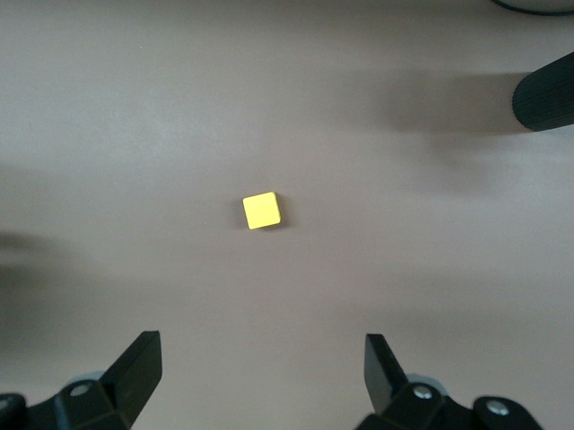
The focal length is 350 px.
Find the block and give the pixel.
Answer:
[261, 210]

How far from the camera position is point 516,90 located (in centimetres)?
55.0

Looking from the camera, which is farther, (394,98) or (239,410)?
(239,410)

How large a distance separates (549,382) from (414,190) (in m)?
0.410

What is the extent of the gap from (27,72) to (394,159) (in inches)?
25.05

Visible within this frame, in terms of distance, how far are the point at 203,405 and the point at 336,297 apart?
0.314 meters

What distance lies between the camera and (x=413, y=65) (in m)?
0.561

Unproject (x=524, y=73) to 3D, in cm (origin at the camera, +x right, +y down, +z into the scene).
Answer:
(38.0, -23.1, 55.6)

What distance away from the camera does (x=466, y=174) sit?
22.54 inches

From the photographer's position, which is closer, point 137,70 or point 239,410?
point 137,70

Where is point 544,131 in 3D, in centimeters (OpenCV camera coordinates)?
(41.8, -13.9, 56.2)

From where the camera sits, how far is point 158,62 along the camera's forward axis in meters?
0.574

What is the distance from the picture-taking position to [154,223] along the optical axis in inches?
23.55

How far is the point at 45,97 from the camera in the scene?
586mm

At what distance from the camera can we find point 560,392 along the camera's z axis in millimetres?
597

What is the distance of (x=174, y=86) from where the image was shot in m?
0.577

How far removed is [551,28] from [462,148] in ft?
0.752
